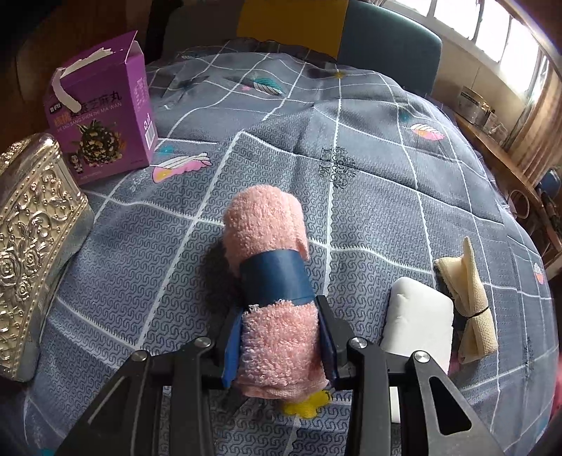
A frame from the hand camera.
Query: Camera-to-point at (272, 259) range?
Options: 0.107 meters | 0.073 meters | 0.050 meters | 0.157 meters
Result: 0.107 meters
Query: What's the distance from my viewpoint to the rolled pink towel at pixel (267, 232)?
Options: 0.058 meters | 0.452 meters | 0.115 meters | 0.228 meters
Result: 0.115 meters
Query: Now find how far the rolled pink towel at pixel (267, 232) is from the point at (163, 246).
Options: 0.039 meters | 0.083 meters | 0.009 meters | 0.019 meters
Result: 0.083 meters
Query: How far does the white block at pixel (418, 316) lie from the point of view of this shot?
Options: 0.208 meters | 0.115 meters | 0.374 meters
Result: 0.115 meters
